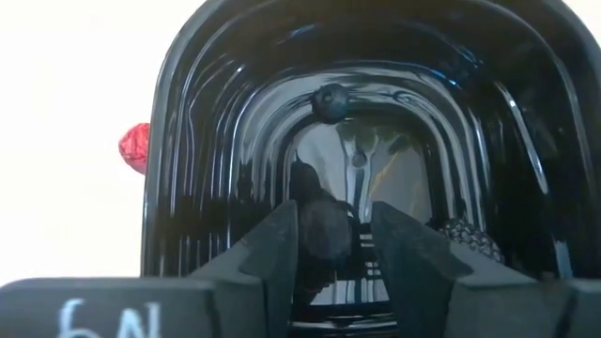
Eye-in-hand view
the surface at <516, 113> → the dark berry at <322, 228> length (centimeters) = 9
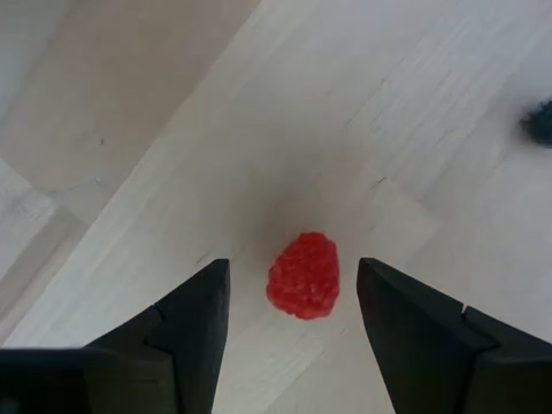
the red berry at <305, 276> → the surface at <229, 159> length (centimeters) = 5
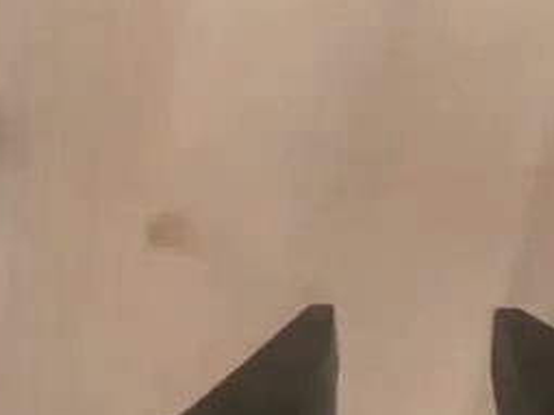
the surface at <357, 116> → the surface at <229, 242> length (centimeters) = 5
